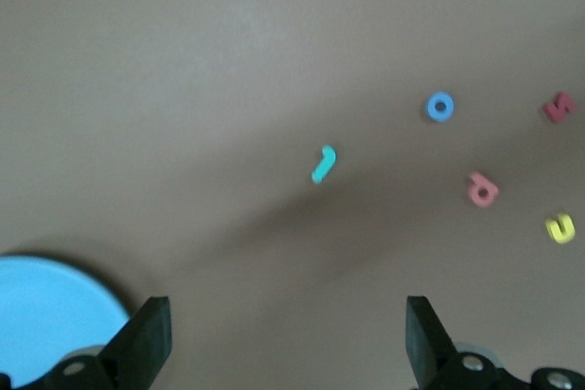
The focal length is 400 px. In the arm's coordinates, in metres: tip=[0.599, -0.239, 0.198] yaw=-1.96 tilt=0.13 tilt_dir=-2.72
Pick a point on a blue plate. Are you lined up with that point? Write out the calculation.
Blue plate: at (46, 310)
Where the gripper would land: (281, 182)
Error right in the image ≈ -0.215 m
Error up in the image ≈ -0.105 m
Image right, in the arm's axes = (cos(yaw), sin(yaw)) = (cos(-1.96), sin(-1.96)) = (-0.379, -0.925)
Image up, in the arm's axes = (-sin(yaw), cos(yaw)) = (0.925, -0.379)
Move = error right * image right + error up * image up = -0.215 * (-0.379, -0.925) + (-0.105) * (0.925, -0.379) = (-0.016, 0.239) m
New position = tip + move = (0.599, -0.239) + (-0.016, 0.239) = (0.583, 0.000) m
Length of the move = sqrt((-0.016)^2 + 0.239^2) = 0.240 m
Lined up (within 0.02 m)? 0.240 >= 0.02, so no
